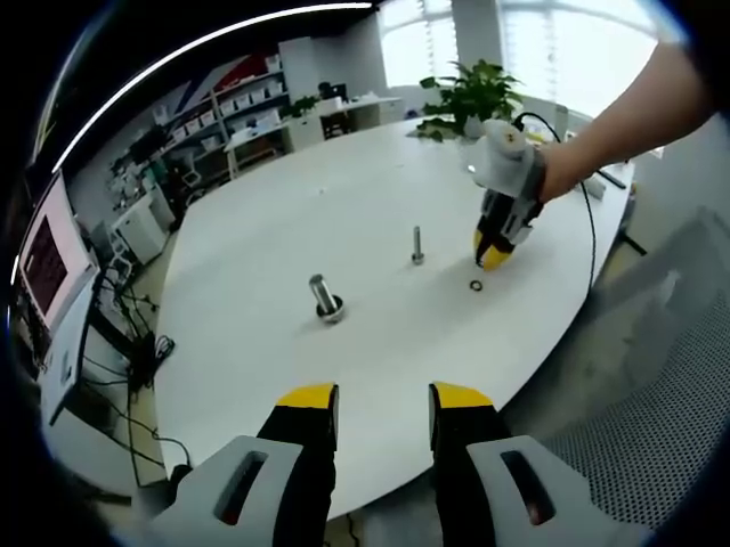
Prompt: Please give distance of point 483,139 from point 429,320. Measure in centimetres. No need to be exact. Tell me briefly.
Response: The distance separating point 483,139 and point 429,320 is roughly 22 cm.

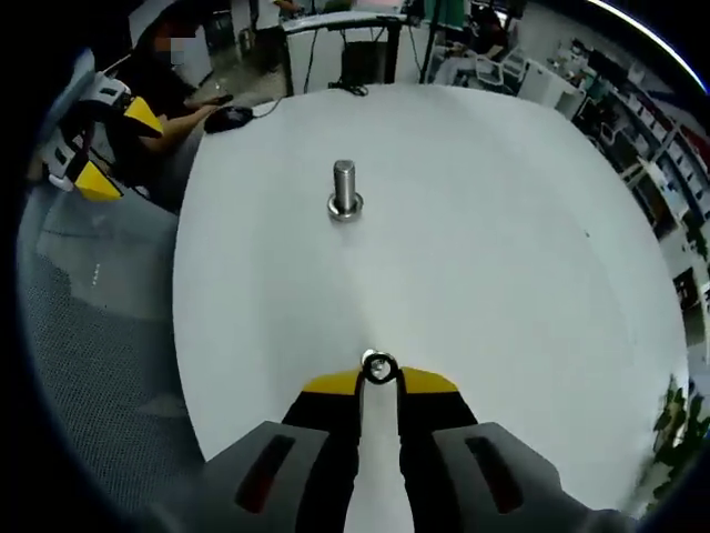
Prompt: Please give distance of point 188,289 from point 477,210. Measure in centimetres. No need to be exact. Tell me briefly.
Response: The distance separating point 188,289 and point 477,210 is roughly 35 cm.

